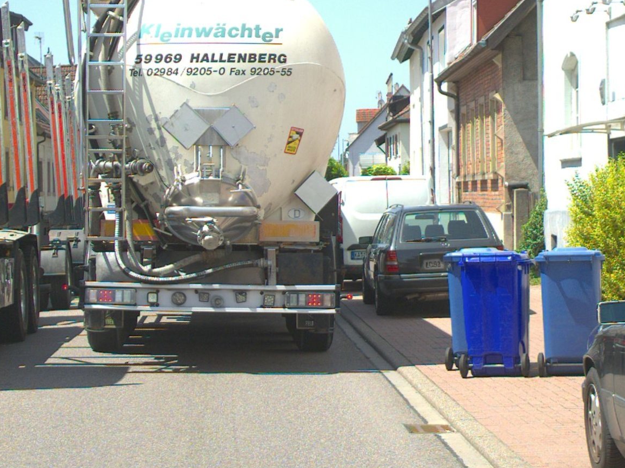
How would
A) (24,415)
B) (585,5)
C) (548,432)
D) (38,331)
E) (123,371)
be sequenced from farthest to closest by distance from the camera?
(585,5), (38,331), (123,371), (24,415), (548,432)

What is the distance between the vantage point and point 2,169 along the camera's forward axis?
713 inches

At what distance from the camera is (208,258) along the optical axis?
54.0ft

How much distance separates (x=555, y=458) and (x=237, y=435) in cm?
243

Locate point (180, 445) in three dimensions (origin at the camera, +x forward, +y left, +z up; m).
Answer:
(11.57, 0.83, -1.31)

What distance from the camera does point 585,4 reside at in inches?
1118

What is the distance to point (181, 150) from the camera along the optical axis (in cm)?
1626

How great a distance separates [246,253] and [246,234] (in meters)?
0.42

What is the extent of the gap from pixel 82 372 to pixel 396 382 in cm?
287

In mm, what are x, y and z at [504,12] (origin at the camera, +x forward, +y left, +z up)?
(41138, -4258, 4881)

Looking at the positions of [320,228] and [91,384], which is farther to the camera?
[320,228]

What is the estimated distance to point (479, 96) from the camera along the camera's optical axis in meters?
45.3

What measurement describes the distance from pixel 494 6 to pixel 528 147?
5.72m

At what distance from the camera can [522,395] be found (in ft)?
46.7

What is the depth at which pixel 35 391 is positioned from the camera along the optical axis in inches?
584

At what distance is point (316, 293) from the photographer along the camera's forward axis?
16269 mm

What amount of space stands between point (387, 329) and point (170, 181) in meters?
6.12

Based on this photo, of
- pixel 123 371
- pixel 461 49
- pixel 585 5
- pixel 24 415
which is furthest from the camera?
pixel 461 49

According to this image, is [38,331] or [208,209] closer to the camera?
[208,209]

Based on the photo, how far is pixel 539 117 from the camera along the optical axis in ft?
120

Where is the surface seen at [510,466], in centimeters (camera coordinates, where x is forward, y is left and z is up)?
(1066, -114, -132)

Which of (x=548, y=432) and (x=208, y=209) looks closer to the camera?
(x=548, y=432)

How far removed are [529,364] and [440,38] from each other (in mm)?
38864
